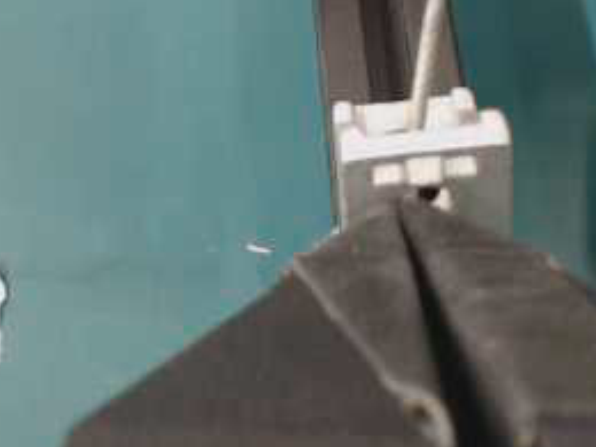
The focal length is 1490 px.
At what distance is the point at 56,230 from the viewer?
9.55 inches

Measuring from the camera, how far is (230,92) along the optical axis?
257mm

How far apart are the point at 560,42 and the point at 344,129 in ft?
0.298

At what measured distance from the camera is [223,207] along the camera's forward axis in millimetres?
242

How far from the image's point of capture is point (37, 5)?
0.895ft

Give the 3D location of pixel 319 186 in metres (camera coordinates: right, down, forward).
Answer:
(0.004, -0.006, 0.243)

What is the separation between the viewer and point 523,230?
0.235 metres

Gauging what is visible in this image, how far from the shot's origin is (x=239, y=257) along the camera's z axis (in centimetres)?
23.6

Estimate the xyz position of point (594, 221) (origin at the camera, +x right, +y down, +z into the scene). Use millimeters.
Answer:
(47, 0, 235)

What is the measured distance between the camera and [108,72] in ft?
0.859

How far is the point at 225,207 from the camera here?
9.54 inches

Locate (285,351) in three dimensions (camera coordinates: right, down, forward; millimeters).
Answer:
(-1, 9, 103)

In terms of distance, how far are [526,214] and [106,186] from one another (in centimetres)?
6.9

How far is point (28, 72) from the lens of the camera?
0.263 m

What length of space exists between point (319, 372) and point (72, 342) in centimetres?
13.7

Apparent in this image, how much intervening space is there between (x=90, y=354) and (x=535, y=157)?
0.258 ft
